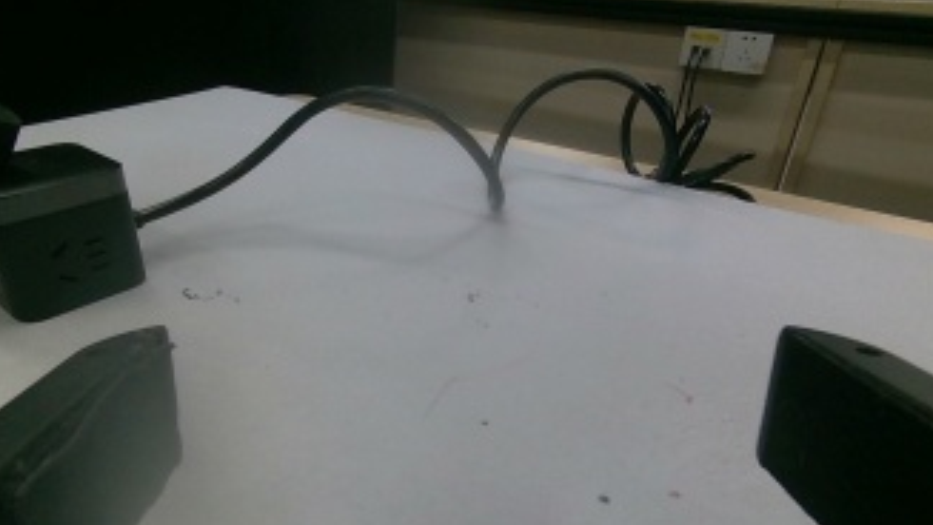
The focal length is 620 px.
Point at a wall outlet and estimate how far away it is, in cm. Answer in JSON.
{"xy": [728, 49], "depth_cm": 128.6}
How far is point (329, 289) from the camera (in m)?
0.290
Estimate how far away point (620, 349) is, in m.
0.250
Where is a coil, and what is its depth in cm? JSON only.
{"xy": [671, 129], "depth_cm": 43.0}
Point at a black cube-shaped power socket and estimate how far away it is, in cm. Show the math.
Position in the image: (55, 235)
Edge pixels: (25, 151), (65, 311)
Apparent size = sqrt((65 - 25)**2 + (311 - 151)**2) = 165 px
Physical size ~ 7.3 cm
Distance = focal length * physical size / apparent size = 620 * 7.3 / 165 = 27.4 cm
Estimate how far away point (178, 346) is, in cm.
24.8
